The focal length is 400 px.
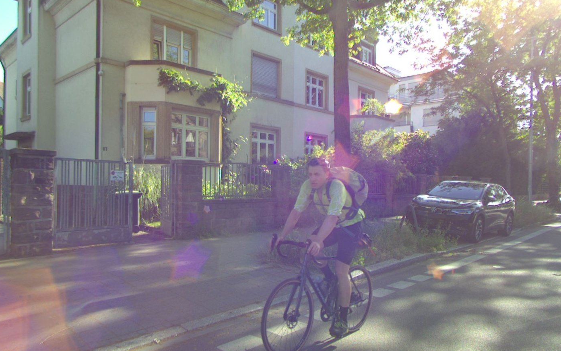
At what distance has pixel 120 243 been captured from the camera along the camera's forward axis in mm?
7935

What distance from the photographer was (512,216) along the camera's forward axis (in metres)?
13.2

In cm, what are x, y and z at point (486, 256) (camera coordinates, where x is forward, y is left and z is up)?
(911, -438, -166)

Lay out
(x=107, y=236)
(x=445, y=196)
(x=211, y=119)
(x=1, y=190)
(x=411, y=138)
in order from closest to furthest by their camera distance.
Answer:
(x=1, y=190), (x=107, y=236), (x=445, y=196), (x=211, y=119), (x=411, y=138)

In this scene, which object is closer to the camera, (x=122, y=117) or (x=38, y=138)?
(x=122, y=117)

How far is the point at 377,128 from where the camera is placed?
2391 cm

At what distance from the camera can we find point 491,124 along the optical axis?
28.9 m

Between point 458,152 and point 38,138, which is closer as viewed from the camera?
point 38,138

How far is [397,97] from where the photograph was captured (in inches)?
1724

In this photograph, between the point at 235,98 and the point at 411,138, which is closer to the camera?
the point at 235,98

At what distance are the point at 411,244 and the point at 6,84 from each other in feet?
72.0

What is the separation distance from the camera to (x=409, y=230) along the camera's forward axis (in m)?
10.3

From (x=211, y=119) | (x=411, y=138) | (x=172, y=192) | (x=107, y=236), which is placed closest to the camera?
(x=107, y=236)

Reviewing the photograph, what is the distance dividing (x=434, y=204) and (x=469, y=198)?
97 centimetres

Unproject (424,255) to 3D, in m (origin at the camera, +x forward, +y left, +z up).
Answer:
(8.62, -2.94, -1.59)

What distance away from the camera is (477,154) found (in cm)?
2756

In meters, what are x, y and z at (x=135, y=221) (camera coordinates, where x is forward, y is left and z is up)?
(10.13, 3.82, -1.16)

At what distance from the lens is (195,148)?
17.8 m

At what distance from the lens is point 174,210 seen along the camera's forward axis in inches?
361

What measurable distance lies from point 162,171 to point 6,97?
1628 centimetres

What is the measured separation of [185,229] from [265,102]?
34.9 ft

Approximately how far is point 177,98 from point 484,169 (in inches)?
863

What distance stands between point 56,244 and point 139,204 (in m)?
4.53
